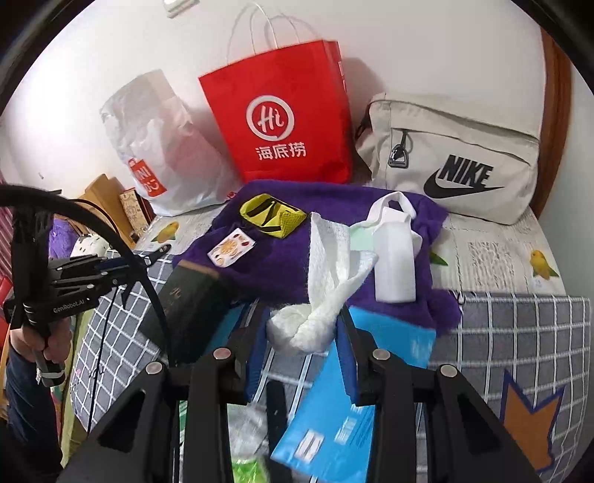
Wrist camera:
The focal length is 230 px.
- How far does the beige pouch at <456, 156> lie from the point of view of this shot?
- Approx. 26.1 cm.
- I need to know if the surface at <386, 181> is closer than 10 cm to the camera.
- No.
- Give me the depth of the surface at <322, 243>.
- Approx. 13.1 cm.
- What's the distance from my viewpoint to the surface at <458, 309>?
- Approx. 21.5 cm.
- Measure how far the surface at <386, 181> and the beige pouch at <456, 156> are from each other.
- Approx. 12.6 cm.
